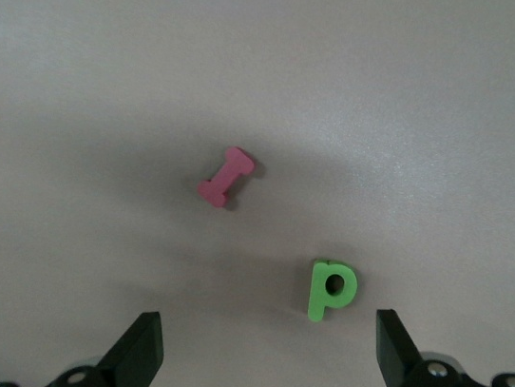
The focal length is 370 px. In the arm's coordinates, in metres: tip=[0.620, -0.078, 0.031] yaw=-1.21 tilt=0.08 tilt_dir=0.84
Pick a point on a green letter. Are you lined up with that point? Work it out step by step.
Green letter: pixel (324, 297)
Where the gripper would land: (275, 288)
Gap right in the picture ≈ 0.027 m
Gap up in the picture ≈ -0.003 m
Picture right, in the arm's axes = (cos(yaw), sin(yaw)) = (cos(-1.21), sin(-1.21)) = (0.353, -0.936)
Picture up, in the arm's axes = (-sin(yaw), cos(yaw)) = (0.936, 0.353)
Move = gap right · picture right + gap up · picture up = 0.027 · (0.353, -0.936) + (-0.003) · (0.936, 0.353) = (0.007, -0.026) m
New position = tip + move = (0.620, -0.078) + (0.007, -0.026) = (0.627, -0.104) m
Length of the move = √(0.007² + (-0.026)²) = 0.027 m
Lined up (within 0.02 m)? 0.027 ≥ 0.02, so no
